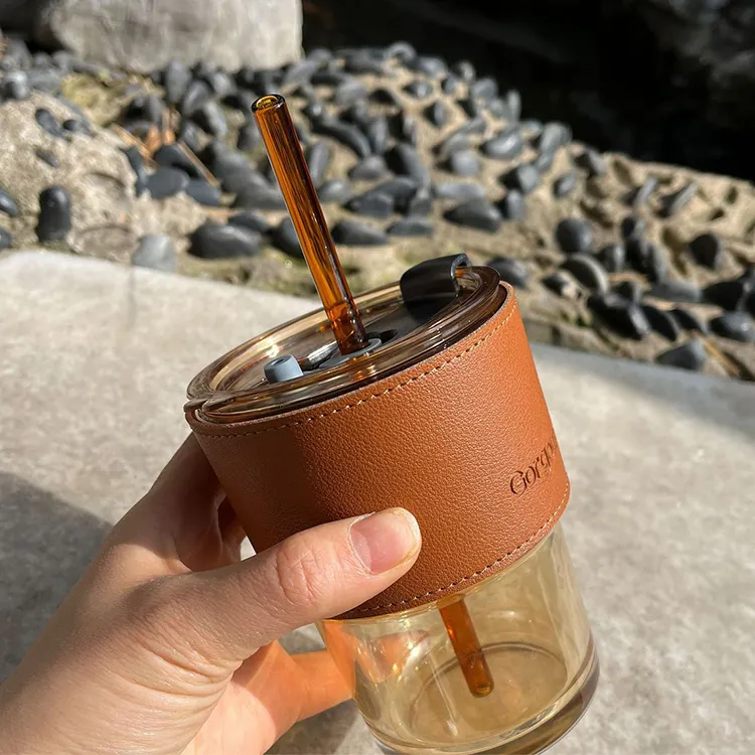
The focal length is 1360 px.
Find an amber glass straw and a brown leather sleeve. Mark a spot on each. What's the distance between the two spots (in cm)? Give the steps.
Amber glass straw: pixel (344, 316), depth ~ 39.8 cm
Brown leather sleeve: pixel (411, 461), depth ~ 36.1 cm
Gap in the image plane ~ 4.4 cm
Depth gap = 39.8 - 36.1 = 3.7 cm
Distance = sqrt(gap in the image plane**2 + depth gap**2) = sqrt(4.4**2 + 3.7**2) = 5.7 cm
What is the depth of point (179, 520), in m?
0.430
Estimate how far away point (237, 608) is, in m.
0.367
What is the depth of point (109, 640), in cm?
37.3
